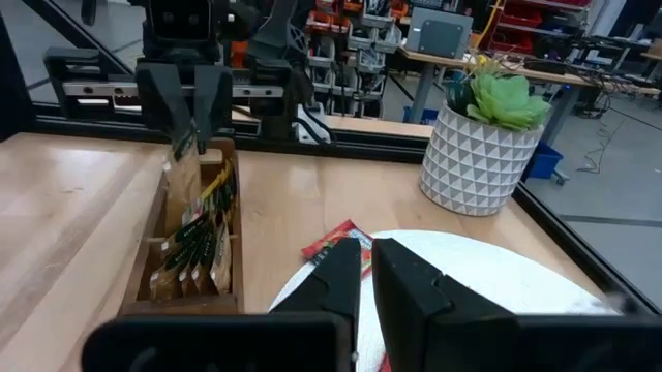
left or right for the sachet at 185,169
left

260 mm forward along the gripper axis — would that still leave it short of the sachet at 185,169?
No.

